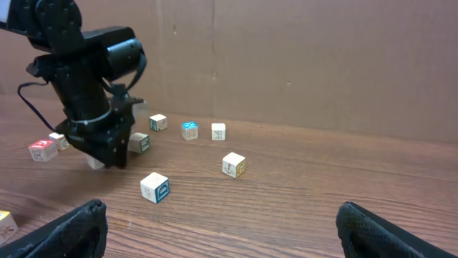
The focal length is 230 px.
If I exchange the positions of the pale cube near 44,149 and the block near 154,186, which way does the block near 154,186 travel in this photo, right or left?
Left
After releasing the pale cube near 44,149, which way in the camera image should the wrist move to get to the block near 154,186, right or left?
Right
